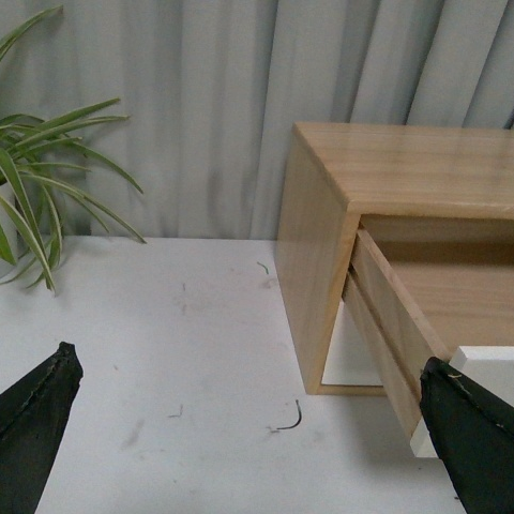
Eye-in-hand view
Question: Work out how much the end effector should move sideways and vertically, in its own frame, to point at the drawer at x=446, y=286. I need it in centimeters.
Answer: 22 centimeters to the right, 15 centimeters down

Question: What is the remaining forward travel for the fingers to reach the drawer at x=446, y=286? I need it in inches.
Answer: 10 inches

